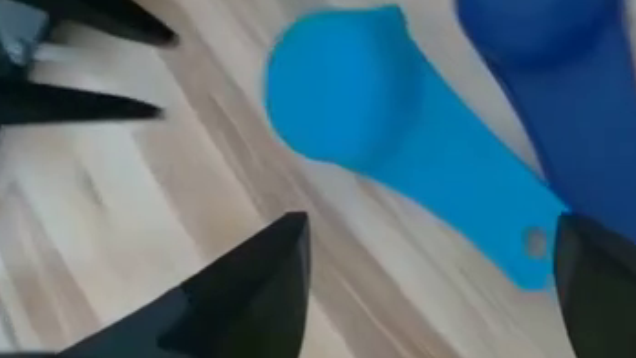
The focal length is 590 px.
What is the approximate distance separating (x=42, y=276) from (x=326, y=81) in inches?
10.02

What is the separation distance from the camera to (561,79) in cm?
17.7

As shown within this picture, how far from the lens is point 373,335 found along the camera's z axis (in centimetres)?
22.9

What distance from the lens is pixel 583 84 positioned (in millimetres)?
173

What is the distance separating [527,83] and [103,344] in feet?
0.519

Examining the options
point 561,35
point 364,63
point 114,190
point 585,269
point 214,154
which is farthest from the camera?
point 114,190

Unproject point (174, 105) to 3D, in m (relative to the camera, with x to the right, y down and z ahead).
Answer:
(-0.070, -0.037, 0.297)

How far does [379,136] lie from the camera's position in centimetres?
21.1

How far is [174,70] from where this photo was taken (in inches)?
11.65

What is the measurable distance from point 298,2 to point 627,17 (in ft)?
0.431

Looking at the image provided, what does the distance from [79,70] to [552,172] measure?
0.276m

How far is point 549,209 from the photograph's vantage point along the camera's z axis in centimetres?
18.1

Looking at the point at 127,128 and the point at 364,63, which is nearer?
the point at 364,63

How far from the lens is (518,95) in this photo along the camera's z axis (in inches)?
7.34

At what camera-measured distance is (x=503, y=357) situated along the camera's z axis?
7.68 inches

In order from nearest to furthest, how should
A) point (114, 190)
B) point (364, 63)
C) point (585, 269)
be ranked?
point (585, 269) < point (364, 63) < point (114, 190)

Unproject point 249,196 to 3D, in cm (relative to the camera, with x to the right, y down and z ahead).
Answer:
(-3.0, 0.7, 26.8)

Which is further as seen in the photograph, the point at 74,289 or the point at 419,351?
the point at 74,289

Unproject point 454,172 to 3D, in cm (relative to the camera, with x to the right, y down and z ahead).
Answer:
(4.8, -0.2, 20.2)

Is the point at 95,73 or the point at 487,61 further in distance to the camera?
the point at 95,73

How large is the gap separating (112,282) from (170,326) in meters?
0.288

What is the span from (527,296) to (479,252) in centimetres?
2.1

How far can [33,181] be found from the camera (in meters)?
0.381
